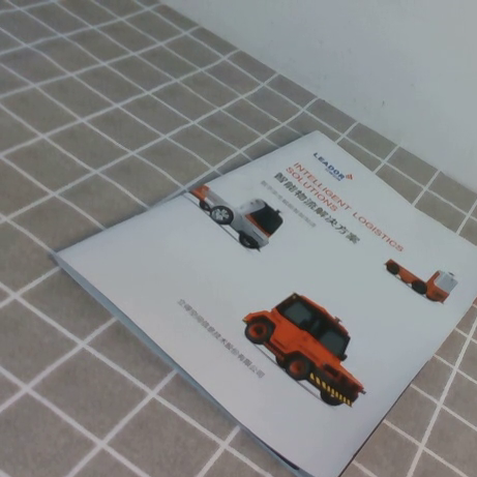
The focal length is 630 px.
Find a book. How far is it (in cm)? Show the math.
Position in the image: (288, 284)
Endpoints: (179, 196), (413, 377)
Apparent size = √((413 − 179)² + (377 − 196)²) = 296 px
True size ≈ 20.4 cm
Distance = focal length × true size / apparent size = 630 × 20.4 / 296 = 43.4 cm
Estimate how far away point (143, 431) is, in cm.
32.2
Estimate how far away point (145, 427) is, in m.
0.32
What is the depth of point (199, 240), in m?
0.42
